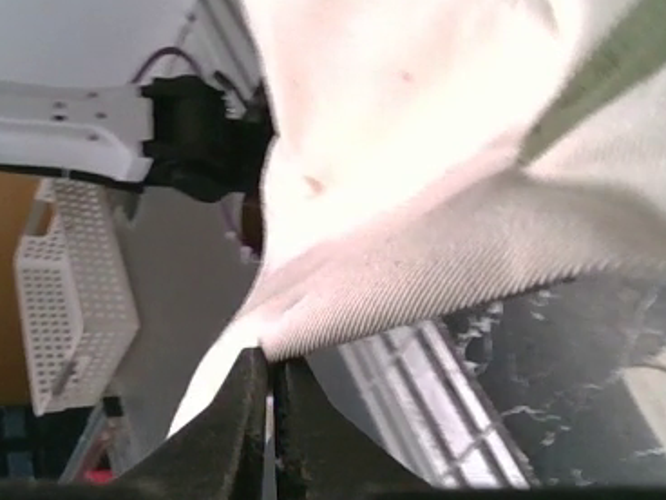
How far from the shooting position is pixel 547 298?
0.426 meters

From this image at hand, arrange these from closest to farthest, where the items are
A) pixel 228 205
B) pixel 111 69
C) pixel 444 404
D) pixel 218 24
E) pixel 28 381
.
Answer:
1. pixel 444 404
2. pixel 228 205
3. pixel 218 24
4. pixel 111 69
5. pixel 28 381

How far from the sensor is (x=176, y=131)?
54.2cm

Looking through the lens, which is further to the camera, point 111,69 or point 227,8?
point 111,69

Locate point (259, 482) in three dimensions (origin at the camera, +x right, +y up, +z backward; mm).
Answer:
(-8, -26, -77)

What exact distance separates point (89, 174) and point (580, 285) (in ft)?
1.208

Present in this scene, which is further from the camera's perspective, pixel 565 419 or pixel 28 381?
pixel 28 381

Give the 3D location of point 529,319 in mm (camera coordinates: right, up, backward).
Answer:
(117, -42, -434)

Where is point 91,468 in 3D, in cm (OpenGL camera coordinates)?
(-34.0, -30.7, -97.0)

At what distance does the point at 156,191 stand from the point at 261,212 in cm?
27.4

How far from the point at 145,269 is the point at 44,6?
33.3 centimetres

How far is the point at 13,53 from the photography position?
792mm

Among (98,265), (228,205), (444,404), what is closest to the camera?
(444,404)

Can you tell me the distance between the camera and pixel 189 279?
0.803 meters

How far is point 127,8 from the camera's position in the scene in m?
0.814

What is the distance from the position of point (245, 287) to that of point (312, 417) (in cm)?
60.4

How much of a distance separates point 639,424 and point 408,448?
17.4 cm

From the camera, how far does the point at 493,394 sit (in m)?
0.450

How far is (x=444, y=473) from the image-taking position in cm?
47.4

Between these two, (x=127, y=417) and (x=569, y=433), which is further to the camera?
(x=127, y=417)

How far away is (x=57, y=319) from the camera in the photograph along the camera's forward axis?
3.418 ft

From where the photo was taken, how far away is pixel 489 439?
0.449 metres

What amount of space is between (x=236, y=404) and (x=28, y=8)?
787mm
